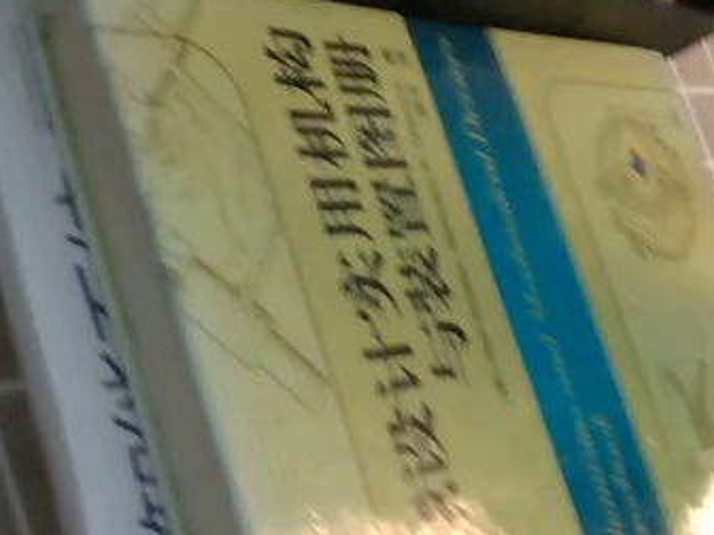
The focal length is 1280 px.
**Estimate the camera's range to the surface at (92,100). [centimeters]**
30.3

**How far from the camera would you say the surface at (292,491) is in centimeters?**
28.8

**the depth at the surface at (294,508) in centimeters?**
28.6

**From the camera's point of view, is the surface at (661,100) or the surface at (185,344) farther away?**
surface at (661,100)

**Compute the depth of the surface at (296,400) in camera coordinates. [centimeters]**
29.8

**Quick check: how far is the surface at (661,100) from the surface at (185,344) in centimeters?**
26.1

